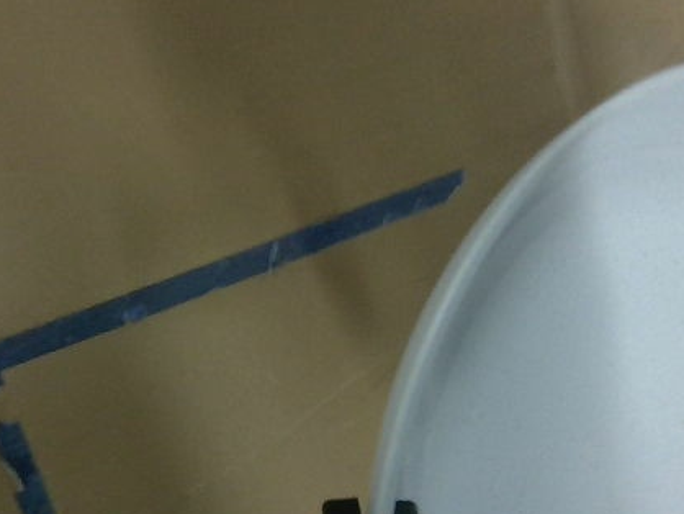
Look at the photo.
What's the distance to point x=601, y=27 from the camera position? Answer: Close to 30.2 cm.
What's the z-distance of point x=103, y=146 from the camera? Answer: The camera is 24.7 cm from point x=103, y=146.
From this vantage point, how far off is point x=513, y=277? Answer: Roughly 17.9 cm from the viewpoint.
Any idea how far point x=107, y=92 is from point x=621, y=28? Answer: About 19.8 cm apart.
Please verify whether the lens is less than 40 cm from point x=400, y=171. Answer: yes
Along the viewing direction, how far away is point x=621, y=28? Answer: Point x=621, y=28 sits about 30.5 cm away.
